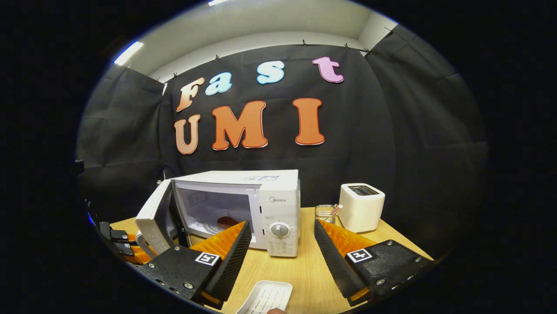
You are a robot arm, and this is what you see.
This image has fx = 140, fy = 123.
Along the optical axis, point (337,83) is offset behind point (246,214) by 16.3 centimeters.
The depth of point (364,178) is 65.3 centimeters.
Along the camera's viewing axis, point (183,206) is 37.4 centimeters out.
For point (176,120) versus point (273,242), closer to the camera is point (273,242).
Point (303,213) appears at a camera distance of 57.2 centimeters.
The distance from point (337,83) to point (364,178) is 63.8 centimeters.
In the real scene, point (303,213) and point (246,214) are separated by 24.7 centimeters, point to point.
